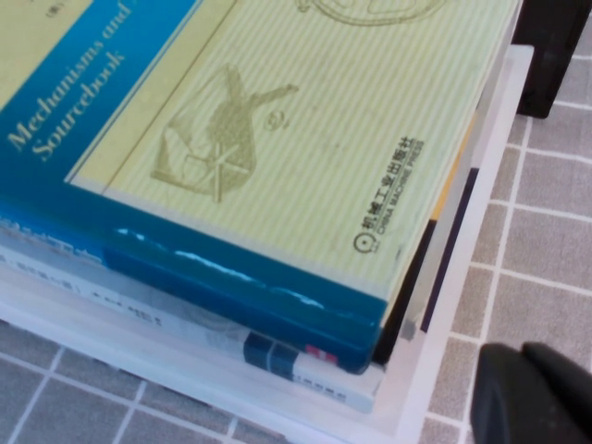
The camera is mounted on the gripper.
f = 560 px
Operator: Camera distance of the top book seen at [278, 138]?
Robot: The z-distance from the camera to the top book seen at [278, 138] is 182 millimetres.
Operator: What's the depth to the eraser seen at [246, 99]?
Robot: I can't spot any eraser.
